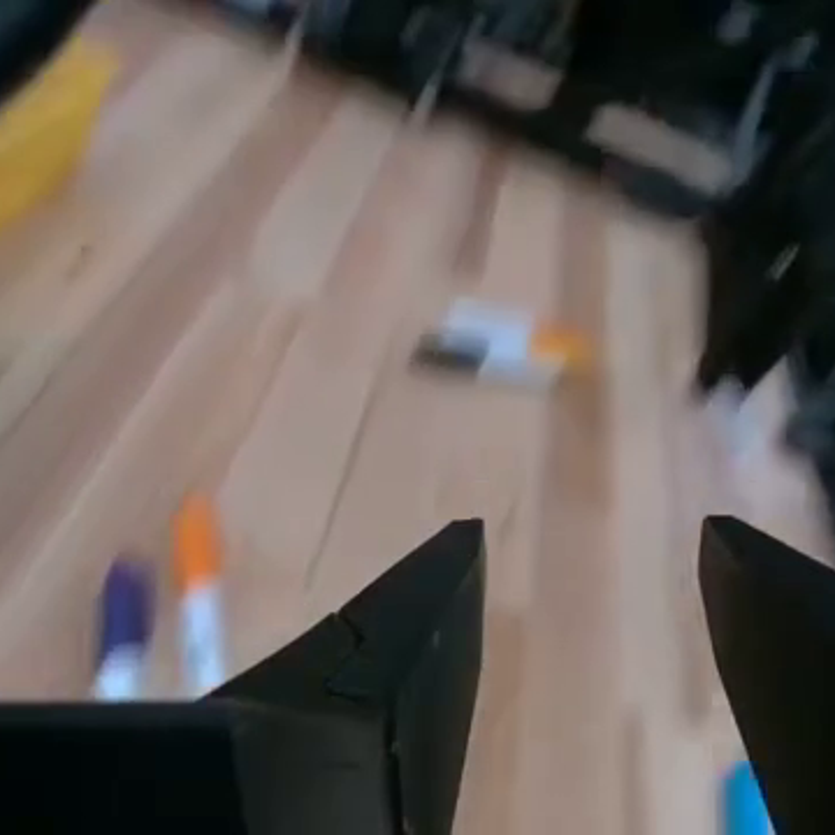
Pointing the fingers straight at the yellow tray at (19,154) calls for a shift of 23.0 centimeters to the left and 5.6 centimeters up.
Lining up the fingers on the purple-capped marker at (126,583) means moving them 14.4 centimeters to the left and 7.8 centimeters down.
The approach-axis offset between the TCP and the yellow tray is 24.1 centimeters.
